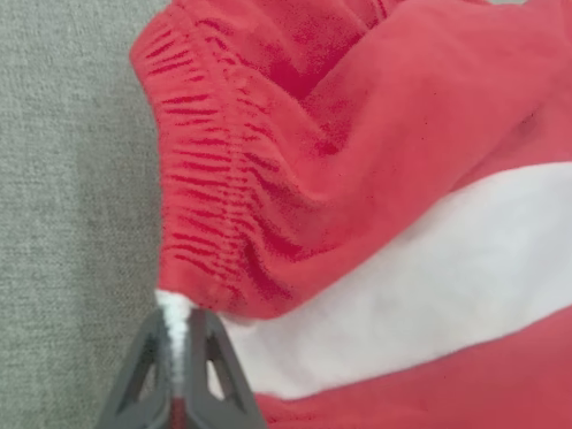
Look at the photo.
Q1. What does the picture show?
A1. A gripper is at the gathered edge of a red garment with a white stripe, lying on a grey woven surface.

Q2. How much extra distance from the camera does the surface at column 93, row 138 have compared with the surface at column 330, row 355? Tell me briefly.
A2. I'd say 23 mm.

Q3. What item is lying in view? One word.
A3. Garment

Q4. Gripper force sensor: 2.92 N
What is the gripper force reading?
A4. The gripper force reading is 2.92 N.

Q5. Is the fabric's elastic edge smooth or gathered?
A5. The elastic edge is gathered.

